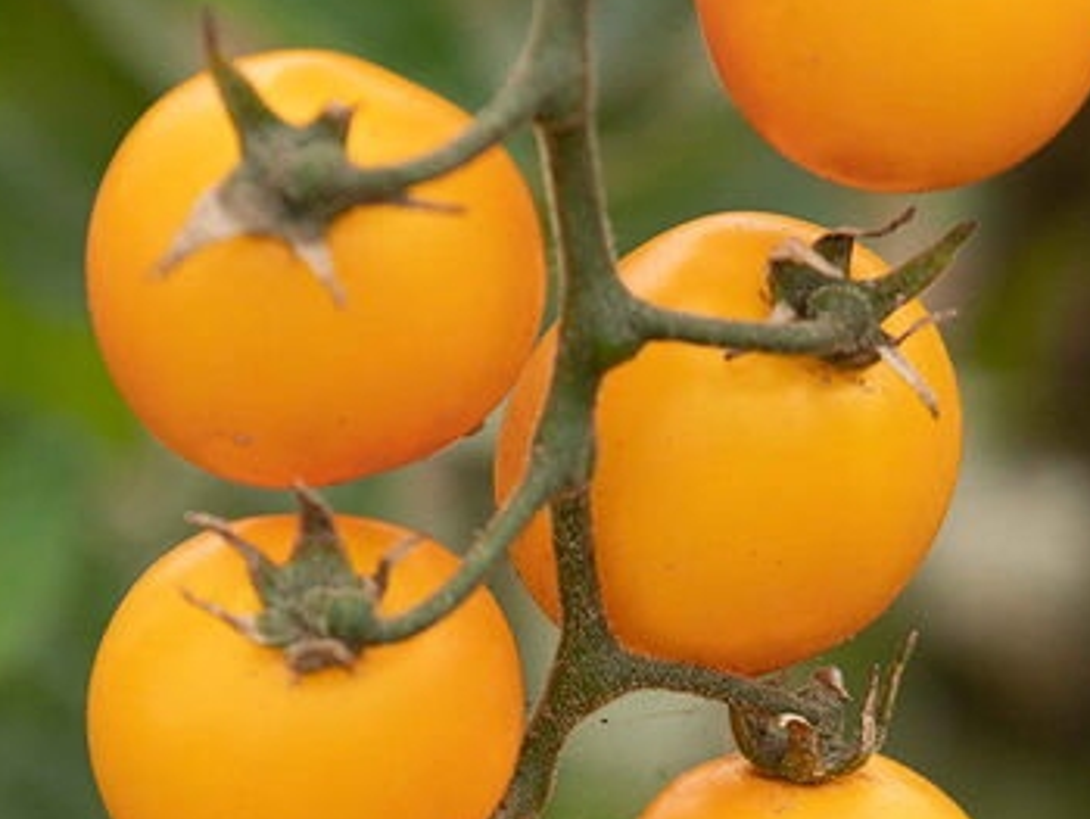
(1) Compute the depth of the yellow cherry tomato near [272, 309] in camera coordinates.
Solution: 22.5 cm
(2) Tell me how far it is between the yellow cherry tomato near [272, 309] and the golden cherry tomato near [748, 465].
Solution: 2.9 cm
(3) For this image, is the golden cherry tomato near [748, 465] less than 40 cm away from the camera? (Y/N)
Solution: Y
